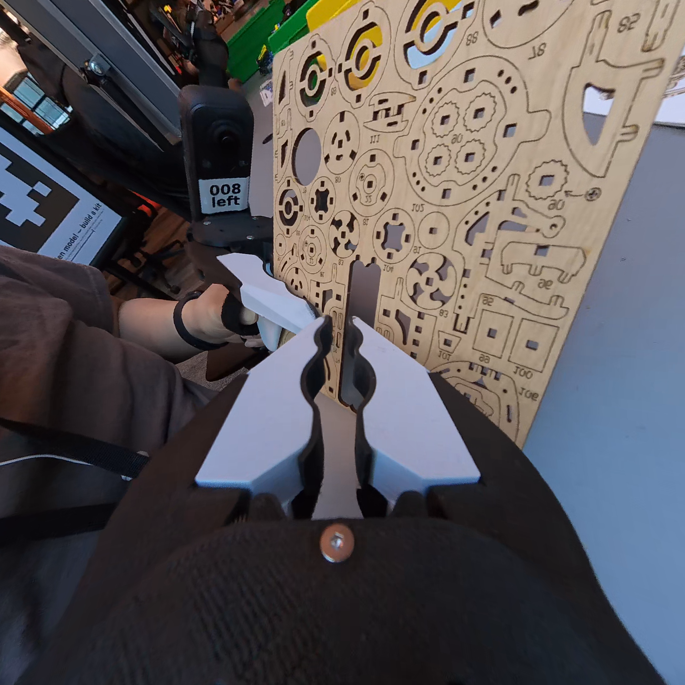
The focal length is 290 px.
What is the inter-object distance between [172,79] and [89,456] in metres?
0.643

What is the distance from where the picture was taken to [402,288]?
125 mm

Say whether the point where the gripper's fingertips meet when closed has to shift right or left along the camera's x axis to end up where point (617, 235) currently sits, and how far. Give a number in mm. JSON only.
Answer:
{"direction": "right", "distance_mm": 168}

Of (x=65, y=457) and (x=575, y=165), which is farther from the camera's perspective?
(x=65, y=457)

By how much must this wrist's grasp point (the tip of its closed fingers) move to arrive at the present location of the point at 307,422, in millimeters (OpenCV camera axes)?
(-8, 35, -75)

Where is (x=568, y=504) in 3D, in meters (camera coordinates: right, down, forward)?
(0.103, 0.074, 0.131)

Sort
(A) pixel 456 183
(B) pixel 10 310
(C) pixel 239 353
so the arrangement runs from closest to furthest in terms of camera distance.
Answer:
(A) pixel 456 183
(B) pixel 10 310
(C) pixel 239 353

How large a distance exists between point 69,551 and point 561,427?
0.292 m

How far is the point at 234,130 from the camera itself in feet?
0.636

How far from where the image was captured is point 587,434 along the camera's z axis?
0.139 metres

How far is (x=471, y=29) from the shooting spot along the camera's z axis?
88 mm

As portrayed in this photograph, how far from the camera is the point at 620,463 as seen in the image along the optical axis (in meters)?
0.129

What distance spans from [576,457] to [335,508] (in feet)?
0.439

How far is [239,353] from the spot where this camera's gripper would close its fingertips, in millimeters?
373

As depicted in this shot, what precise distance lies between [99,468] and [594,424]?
12.19 inches

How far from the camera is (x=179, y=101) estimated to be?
0.181 m

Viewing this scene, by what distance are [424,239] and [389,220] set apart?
0.019 meters

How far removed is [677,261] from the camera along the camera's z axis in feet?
0.503

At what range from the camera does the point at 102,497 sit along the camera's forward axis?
0.200 metres

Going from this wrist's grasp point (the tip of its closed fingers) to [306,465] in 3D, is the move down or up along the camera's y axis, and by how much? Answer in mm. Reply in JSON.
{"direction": "down", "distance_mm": 44}

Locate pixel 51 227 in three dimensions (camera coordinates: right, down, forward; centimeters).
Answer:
(-55.4, -21.8, 54.6)

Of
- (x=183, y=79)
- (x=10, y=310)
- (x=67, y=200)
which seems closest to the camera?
(x=10, y=310)

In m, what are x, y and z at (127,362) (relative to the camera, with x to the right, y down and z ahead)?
(-0.195, 0.018, 0.261)

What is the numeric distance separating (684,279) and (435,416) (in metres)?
0.173

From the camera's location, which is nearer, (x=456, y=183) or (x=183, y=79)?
(x=456, y=183)

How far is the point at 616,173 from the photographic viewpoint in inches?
2.98

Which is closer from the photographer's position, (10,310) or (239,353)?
(10,310)
